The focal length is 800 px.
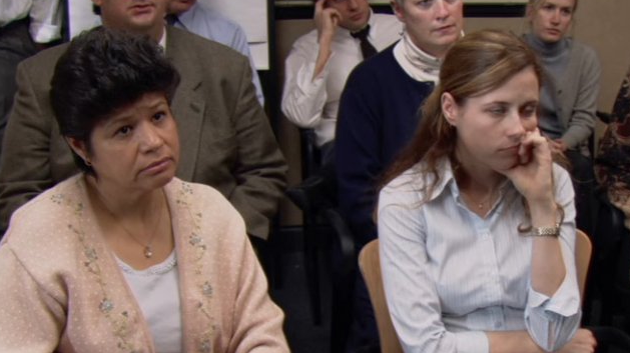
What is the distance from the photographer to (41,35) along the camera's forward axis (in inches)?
117

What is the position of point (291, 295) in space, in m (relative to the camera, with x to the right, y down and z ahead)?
(-0.10, 0.50, 3.37)

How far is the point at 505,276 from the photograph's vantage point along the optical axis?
1.63 m

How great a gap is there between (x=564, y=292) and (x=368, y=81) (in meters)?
0.98

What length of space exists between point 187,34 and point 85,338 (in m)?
1.15

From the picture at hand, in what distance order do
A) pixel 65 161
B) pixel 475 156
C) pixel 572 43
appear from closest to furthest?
pixel 475 156
pixel 65 161
pixel 572 43

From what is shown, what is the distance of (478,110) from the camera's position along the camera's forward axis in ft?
5.28

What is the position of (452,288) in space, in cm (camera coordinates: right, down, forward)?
(28, 23, 163)

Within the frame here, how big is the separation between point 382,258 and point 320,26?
167 cm

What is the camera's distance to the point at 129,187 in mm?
1454

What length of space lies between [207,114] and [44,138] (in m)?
0.43

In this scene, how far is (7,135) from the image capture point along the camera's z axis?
2.09m

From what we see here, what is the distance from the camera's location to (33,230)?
1396 millimetres

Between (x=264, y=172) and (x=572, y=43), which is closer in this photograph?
(x=264, y=172)

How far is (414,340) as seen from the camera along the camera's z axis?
1569mm

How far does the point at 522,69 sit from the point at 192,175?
0.97 m

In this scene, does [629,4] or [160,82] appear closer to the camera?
[160,82]

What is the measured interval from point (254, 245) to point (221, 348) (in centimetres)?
80

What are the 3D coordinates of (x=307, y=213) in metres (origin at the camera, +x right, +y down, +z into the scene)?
(-0.03, 0.13, 2.90)

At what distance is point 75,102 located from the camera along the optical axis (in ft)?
4.58

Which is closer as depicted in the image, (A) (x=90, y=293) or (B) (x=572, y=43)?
(A) (x=90, y=293)

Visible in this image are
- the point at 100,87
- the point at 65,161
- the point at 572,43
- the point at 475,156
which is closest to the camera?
the point at 100,87

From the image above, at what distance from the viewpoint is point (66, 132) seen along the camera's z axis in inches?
56.8
